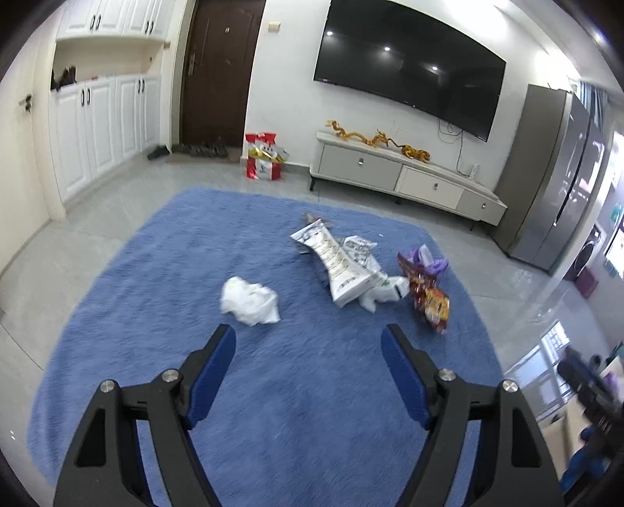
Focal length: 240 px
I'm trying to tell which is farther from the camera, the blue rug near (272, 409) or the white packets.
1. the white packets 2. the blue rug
1
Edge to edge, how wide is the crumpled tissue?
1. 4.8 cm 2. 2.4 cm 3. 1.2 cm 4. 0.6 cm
1
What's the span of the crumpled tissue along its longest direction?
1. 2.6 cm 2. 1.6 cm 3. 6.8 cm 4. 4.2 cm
3
